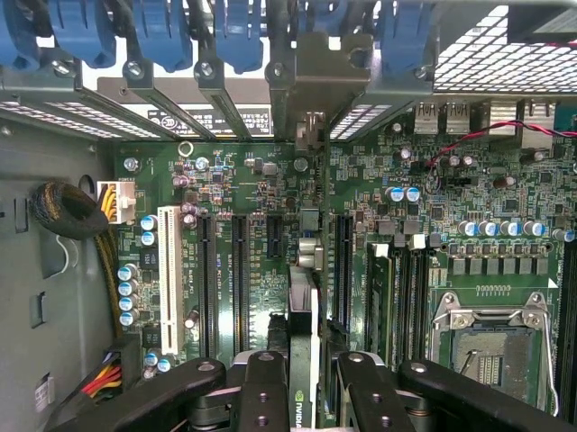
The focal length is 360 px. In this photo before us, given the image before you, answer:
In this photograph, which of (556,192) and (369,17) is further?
(556,192)

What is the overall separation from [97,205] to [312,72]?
13.2 centimetres

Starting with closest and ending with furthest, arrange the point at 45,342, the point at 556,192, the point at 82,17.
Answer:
the point at 82,17
the point at 45,342
the point at 556,192

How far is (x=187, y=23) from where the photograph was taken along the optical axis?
3.54 inches

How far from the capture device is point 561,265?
22.0 cm

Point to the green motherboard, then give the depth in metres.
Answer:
(224, 193), 0.211 metres

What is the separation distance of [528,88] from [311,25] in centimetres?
13.1

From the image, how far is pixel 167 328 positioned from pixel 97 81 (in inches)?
5.73

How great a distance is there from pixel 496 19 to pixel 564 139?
16.3 cm

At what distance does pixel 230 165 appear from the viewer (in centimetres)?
21.0

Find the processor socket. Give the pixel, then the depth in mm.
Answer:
(490, 347), 221 mm

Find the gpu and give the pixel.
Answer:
[305,314]

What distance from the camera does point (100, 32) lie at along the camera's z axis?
0.087 meters

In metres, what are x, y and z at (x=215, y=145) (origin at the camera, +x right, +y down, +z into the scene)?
(-0.042, -0.044, 0.208)

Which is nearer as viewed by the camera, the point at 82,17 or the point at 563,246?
the point at 82,17

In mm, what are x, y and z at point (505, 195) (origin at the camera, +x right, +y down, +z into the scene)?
(133, -15, 215)

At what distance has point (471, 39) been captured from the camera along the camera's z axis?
11.0 cm

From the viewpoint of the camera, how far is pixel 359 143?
0.211 metres

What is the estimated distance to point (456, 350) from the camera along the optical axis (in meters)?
0.221

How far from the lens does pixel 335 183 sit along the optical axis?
0.696 feet
